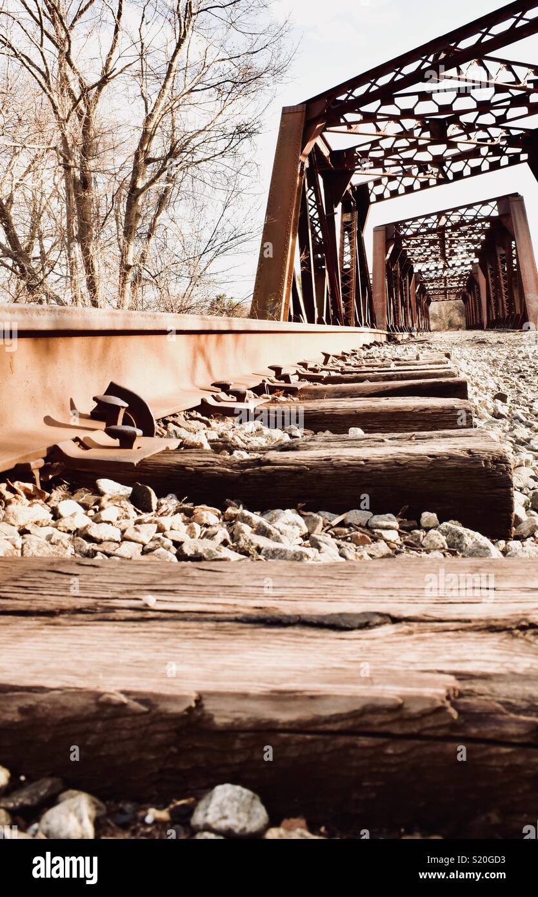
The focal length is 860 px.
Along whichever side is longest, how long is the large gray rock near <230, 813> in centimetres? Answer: 4.8 cm.
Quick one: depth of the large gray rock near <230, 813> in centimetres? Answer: 55.8 cm.
